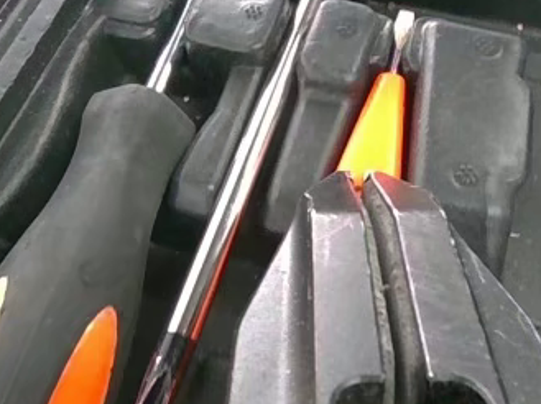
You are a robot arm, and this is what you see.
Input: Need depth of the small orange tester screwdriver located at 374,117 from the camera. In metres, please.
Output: 0.112 metres
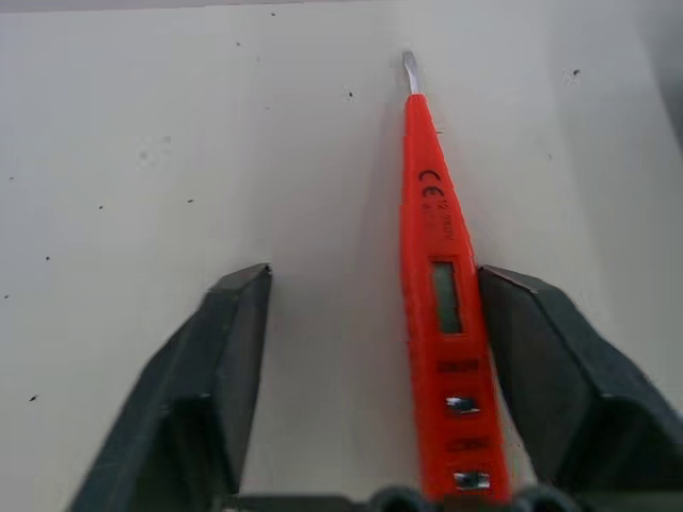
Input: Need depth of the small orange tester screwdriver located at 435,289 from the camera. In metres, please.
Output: 0.093 metres
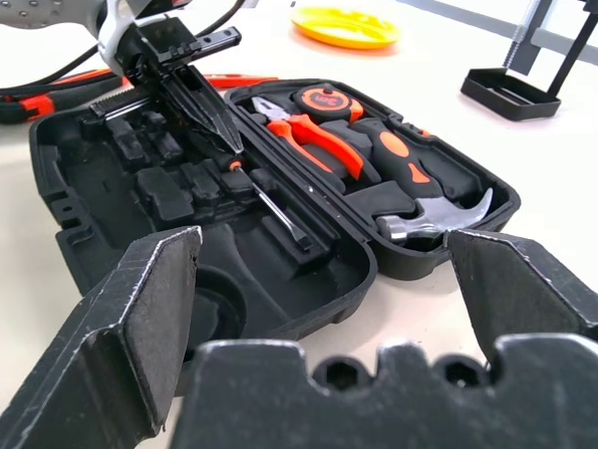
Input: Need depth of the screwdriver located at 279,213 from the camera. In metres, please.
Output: 0.256 metres
